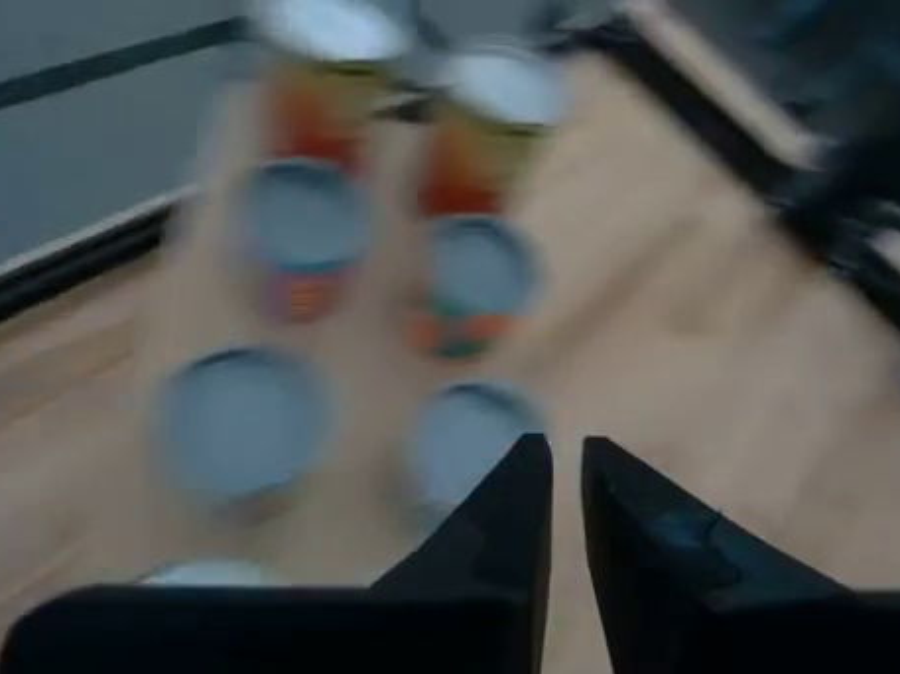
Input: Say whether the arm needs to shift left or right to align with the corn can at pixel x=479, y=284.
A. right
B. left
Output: B. left
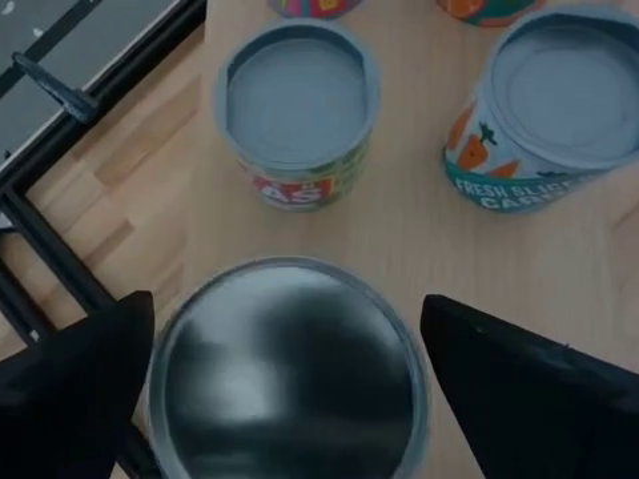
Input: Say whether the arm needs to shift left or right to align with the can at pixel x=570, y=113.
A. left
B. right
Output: B. right
